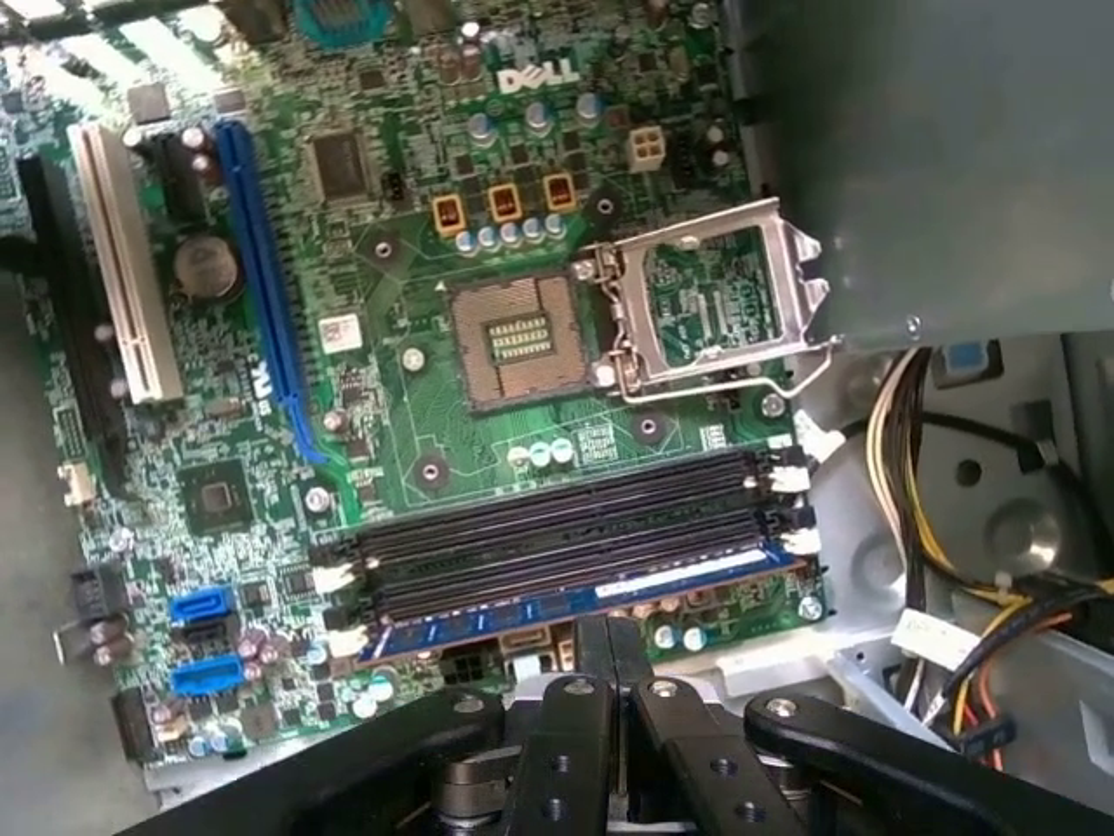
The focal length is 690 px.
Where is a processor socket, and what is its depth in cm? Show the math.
Location: (524, 340)
Edge pixels: (506, 280), (531, 400)
Span in pixels = √((531 − 506)² + (400 − 280)²) = 123 px
Real span ≈ 4.0 cm
Distance from the camera = focal length × real span ÷ span in pixels = 690 × 4.0 ÷ 123 = 22.4 cm
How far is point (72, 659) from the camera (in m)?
0.22
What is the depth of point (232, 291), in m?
0.22
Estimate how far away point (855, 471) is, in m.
0.25
